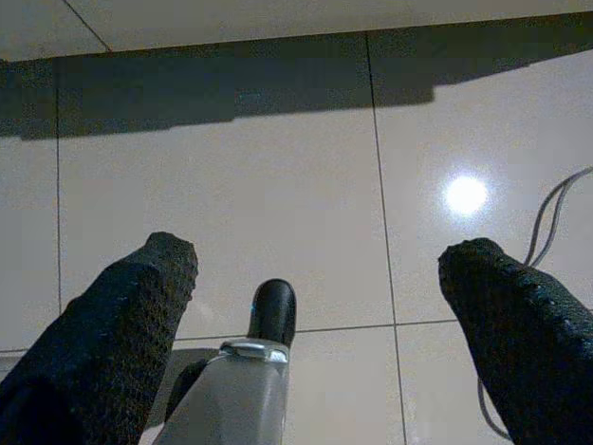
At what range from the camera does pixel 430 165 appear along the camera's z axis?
0.672 metres

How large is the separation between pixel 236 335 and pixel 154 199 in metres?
0.278

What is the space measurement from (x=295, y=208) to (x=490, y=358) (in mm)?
589

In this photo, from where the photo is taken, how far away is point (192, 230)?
66.4cm

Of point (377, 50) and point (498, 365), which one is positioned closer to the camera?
point (498, 365)

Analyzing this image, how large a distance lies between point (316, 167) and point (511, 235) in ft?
1.181

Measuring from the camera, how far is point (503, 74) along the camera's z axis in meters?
0.680

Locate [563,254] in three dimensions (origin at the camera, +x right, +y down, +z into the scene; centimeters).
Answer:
(45.9, 5.5, 64.9)

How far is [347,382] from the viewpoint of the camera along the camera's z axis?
2.079ft

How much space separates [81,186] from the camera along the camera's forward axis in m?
0.674

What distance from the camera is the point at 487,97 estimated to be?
2.225 ft

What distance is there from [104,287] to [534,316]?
0.079 meters

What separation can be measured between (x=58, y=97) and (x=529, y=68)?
33.89 inches

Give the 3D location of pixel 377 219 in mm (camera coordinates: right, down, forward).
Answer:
(141, -5, 663)

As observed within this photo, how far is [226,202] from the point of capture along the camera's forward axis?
0.668 m

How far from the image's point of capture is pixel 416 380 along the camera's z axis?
630 millimetres

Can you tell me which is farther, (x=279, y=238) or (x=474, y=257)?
(x=279, y=238)

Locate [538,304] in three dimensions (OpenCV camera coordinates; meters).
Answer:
(0.043, 0.015, 0.068)

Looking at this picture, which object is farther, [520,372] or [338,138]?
[338,138]

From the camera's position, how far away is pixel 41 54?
23.66 inches

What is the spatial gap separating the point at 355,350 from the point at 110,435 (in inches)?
24.30
